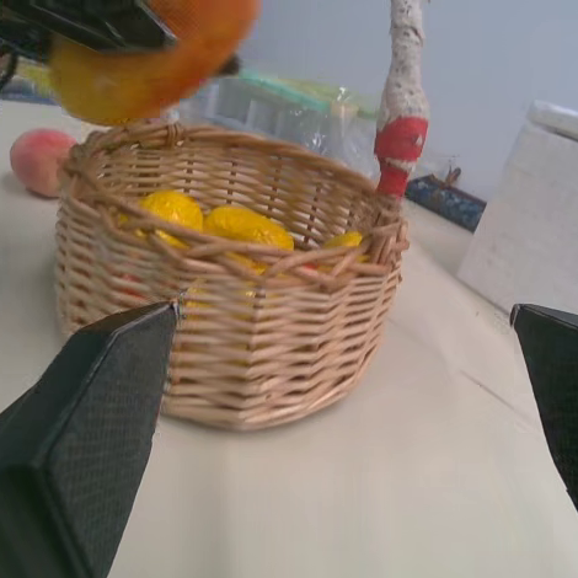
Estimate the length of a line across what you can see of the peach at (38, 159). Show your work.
Physical size ≈ 5.5 cm
Opposite edges: (28, 190), (49, 127)
Apparent size = √((49 − 28)² + (190 − 127)²) = 66 px
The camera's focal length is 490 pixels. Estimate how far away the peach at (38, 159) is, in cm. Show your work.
Distance = focal length × physical size ÷ apparent size = 490 × 5.5 ÷ 66 = 40.8 cm
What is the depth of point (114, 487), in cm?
6.9
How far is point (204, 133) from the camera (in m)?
0.341
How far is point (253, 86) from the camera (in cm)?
65.6
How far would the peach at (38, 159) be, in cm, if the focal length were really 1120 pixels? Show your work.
Distance = focal length × physical size ÷ apparent size = 1120 × 5.5 ÷ 66 = 93.3 cm
